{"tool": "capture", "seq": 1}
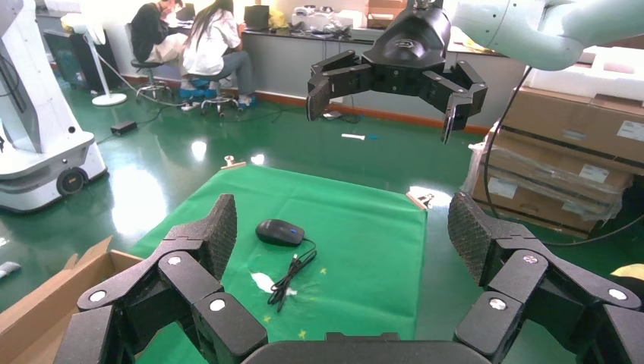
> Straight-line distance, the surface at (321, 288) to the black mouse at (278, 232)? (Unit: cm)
~15 cm
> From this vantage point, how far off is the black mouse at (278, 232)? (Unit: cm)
~69 cm
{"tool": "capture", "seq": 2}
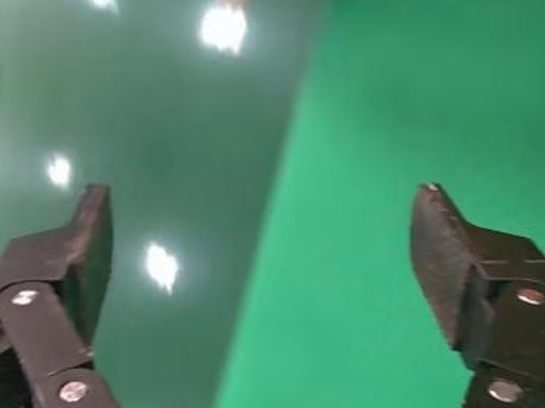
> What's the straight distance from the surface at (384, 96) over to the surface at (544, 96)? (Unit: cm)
~7 cm
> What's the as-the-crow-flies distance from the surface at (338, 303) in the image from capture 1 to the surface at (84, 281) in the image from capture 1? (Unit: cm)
~45 cm
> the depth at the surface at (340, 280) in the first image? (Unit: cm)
~63 cm
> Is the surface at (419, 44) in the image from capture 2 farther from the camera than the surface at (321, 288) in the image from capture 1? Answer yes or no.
No
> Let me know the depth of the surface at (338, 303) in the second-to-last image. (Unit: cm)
~59 cm
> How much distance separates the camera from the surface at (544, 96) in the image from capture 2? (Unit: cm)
~26 cm
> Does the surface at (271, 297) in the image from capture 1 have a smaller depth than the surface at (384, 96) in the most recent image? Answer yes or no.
No
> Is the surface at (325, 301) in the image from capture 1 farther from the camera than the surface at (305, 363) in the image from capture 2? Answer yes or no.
Yes
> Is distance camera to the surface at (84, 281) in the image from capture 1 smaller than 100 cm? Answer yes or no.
Yes
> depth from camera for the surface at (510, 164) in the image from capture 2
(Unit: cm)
~27 cm
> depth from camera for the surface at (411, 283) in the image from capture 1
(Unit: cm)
~64 cm
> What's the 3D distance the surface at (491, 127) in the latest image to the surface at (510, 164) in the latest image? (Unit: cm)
~2 cm
